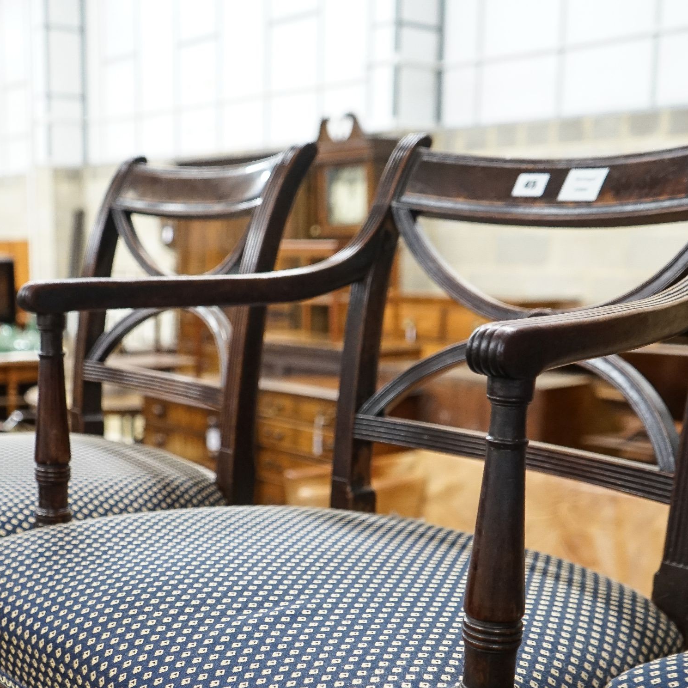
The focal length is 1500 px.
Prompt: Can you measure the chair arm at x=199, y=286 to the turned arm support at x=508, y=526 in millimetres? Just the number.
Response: 492

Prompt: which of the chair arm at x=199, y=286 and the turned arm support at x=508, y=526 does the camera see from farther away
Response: chair arm

